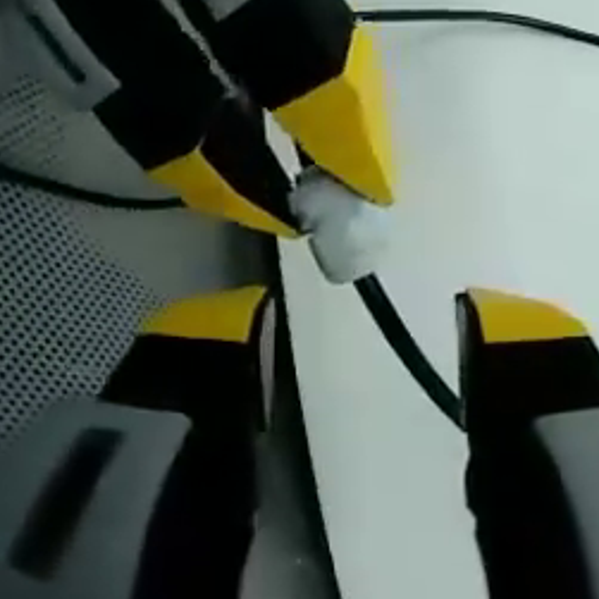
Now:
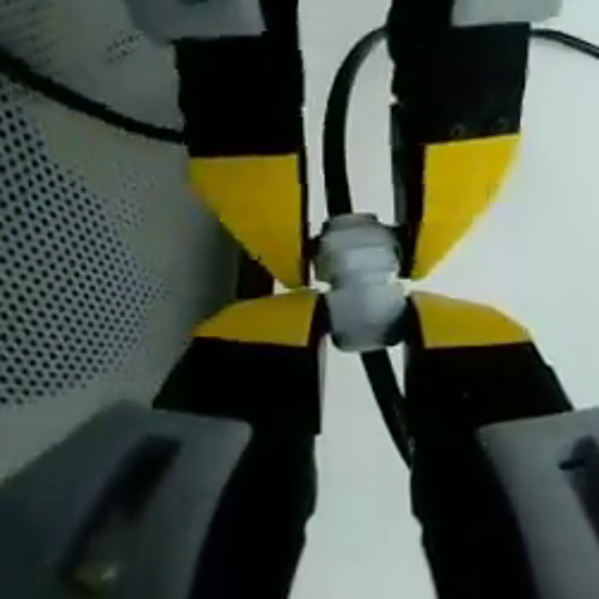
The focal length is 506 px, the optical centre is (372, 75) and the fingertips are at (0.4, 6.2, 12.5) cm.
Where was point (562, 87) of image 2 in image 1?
[514, 71]
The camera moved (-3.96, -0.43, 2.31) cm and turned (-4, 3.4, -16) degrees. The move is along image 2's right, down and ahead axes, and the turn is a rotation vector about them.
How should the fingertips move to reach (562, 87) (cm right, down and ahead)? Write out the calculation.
In image 1: (514, 71)
Lens distortion: small
Without the rotation = (514, 71) rotated by (4, -3.4, 16) degrees = (483, 71)
Parallax in x = 483 - 562 = -79 px
Pixels from centre = 483 - 372 = 111 px
Depth = (focal length * move right - pixels from centre * move ahead) / parallax = (506 * (-3.96) - 111 * 2.31) / (-79) = (-2003.76 - 256.41) / (-79) = -2260.17 / (-79) = 28.6 cm
Right of the camera ~ 11.2 cm
Down from the camera ~ 0.7 cm
From the fingertips = (right, down, depth) - fingertips = (11.2, 0.7, 28.6) - (0.4, 6.2, 12.5) = (10.8, -5.5, 16.1) cm
Is that point where the fingertips would close? no
